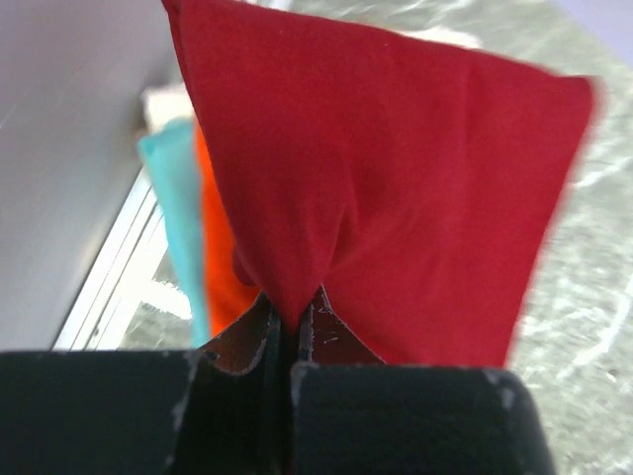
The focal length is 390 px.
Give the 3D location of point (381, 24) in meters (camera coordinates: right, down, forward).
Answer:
(0.058, -0.188, 0.335)

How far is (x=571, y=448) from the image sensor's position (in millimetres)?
446

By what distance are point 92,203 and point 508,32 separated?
38.9cm

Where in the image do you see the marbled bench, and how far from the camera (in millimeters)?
[593, 297], 422 millimeters

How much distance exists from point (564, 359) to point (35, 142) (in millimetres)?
507

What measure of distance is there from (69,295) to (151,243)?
8.2 cm

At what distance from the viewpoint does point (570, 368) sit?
1.408 feet

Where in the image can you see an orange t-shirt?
[223,272]

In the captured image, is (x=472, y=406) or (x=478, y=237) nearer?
(x=472, y=406)

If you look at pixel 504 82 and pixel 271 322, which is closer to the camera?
pixel 271 322

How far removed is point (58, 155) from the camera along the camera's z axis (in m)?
0.189

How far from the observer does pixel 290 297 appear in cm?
11.9

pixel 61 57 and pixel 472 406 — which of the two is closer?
pixel 472 406

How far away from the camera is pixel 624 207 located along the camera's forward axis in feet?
1.353

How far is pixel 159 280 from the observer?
33.8 cm

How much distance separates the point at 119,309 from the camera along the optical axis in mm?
340

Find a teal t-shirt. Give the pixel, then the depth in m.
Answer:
[176, 208], 0.231 m

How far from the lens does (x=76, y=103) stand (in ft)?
0.591

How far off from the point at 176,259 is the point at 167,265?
100 millimetres

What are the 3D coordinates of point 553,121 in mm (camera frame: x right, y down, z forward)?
(171, -85, 274)

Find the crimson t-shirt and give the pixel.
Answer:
(397, 168)
